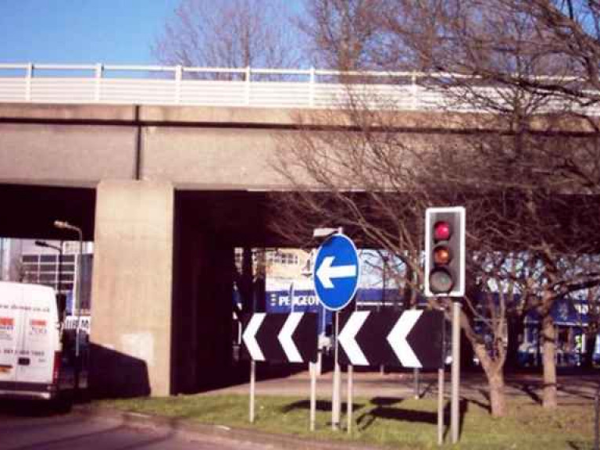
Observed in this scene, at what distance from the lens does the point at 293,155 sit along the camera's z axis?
23901 mm

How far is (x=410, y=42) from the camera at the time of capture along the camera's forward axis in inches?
643

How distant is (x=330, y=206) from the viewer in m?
24.2

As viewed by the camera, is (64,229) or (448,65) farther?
(64,229)

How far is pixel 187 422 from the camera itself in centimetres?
1782

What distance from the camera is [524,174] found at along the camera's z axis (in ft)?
54.3

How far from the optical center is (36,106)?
82.9ft

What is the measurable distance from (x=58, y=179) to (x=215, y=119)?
4370 millimetres

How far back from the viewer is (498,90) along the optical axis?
53.8 ft

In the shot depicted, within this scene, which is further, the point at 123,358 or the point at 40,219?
the point at 40,219

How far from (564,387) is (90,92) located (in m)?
14.5

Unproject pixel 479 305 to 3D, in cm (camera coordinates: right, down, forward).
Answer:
(570, 257, 3130)

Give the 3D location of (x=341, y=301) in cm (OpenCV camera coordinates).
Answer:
(60, 112, 1451)

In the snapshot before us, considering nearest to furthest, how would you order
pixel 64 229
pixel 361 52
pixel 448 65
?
pixel 448 65 → pixel 361 52 → pixel 64 229

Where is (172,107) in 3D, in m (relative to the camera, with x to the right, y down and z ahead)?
(-3.25, -2.99, 25.19)

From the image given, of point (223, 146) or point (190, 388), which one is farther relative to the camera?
point (190, 388)

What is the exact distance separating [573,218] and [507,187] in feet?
10.4

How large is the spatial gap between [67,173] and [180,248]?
14.1ft

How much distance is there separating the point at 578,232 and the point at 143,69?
1154 cm

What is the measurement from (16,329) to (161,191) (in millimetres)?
5470

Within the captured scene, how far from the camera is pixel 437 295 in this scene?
13032 millimetres

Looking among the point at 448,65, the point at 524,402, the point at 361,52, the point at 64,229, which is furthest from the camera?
the point at 64,229

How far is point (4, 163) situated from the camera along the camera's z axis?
25603mm
